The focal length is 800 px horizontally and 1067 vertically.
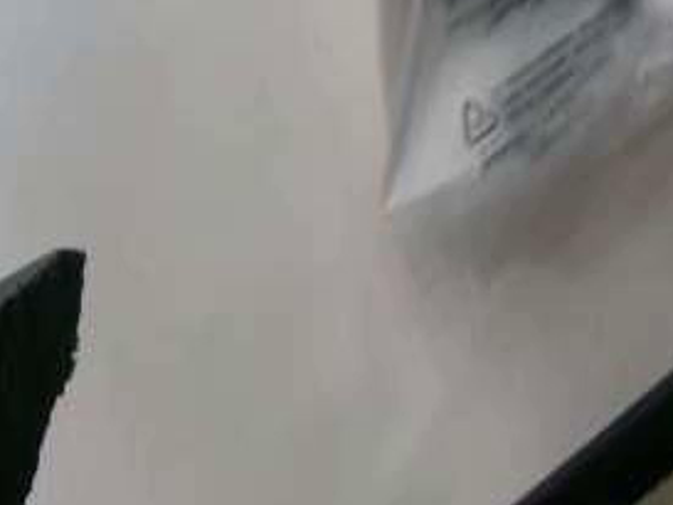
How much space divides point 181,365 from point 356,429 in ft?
0.358

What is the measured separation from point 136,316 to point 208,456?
0.076 meters

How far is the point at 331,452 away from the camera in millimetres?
475

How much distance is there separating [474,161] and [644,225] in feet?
0.517

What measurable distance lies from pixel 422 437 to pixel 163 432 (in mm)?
156

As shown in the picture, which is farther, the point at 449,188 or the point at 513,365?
the point at 513,365

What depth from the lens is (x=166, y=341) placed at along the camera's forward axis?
433mm

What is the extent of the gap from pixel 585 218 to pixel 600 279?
0.035 meters

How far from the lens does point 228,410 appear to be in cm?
45.1

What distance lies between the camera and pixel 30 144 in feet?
1.293

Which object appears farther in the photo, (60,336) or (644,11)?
(644,11)

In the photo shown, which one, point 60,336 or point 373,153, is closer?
point 60,336

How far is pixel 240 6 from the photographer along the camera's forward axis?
40.6 centimetres

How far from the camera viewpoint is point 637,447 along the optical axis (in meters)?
0.523

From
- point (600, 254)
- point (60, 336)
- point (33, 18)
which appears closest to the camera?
point (60, 336)

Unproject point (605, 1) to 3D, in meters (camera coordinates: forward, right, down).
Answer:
(0.426, 0.143, -0.100)

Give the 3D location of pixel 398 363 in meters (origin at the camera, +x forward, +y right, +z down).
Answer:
(0.473, 0.037, 0.049)

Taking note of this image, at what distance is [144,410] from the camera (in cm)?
43.8

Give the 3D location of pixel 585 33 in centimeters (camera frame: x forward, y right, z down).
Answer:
(42.4, 13.1, -8.6)

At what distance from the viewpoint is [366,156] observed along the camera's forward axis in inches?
17.34

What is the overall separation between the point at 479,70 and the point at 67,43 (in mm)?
204

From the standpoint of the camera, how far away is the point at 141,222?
0.416 m

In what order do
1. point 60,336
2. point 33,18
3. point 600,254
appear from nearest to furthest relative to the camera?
point 60,336 < point 33,18 < point 600,254
